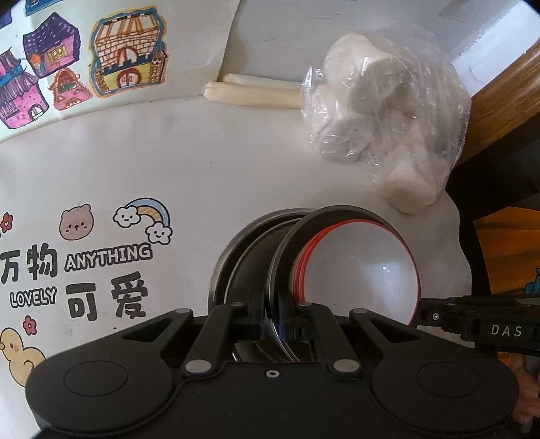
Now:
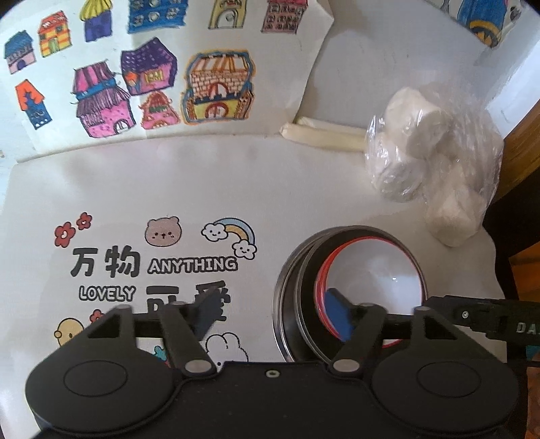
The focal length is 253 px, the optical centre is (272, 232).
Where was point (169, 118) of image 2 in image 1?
[80, 94]
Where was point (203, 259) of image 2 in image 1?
[116, 249]
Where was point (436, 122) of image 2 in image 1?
[386, 72]
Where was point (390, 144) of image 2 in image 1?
[329, 98]
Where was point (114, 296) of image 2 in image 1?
[39, 300]
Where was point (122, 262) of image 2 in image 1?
[42, 262]
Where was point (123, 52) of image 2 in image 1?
[24, 36]
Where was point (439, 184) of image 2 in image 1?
[392, 144]
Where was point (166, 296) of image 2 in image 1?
[84, 294]
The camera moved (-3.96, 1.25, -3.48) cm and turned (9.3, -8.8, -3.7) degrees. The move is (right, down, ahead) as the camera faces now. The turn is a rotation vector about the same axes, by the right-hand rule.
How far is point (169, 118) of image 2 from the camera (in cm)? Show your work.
In image 1: (80, 94)
Lens distortion: too large to triangulate
Depth ≈ 26.6 cm
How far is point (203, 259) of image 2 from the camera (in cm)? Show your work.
In image 1: (116, 249)
Lens distortion: too large to triangulate
Depth ≈ 23.8 cm
